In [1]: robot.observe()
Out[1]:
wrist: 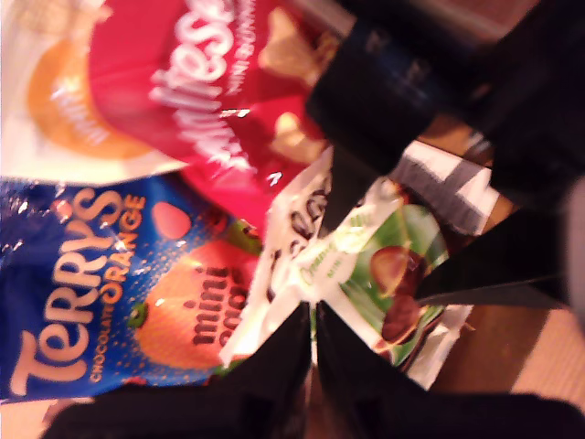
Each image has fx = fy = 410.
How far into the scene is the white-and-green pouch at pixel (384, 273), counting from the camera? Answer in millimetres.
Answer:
198 millimeters
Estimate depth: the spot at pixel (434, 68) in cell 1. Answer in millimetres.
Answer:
117 millimeters
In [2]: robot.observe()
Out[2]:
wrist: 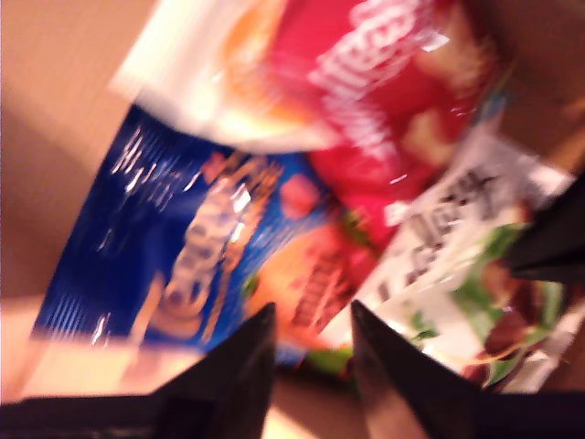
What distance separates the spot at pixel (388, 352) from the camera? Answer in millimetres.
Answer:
95 millimeters
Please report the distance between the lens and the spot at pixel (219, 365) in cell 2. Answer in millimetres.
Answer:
91 millimeters
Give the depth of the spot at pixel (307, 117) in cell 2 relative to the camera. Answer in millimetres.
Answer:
168 millimeters
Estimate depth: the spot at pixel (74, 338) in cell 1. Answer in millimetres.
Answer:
173 millimeters
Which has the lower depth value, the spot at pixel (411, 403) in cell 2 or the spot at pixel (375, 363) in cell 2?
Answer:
the spot at pixel (411, 403) in cell 2
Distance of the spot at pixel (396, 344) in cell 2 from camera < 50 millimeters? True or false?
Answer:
false
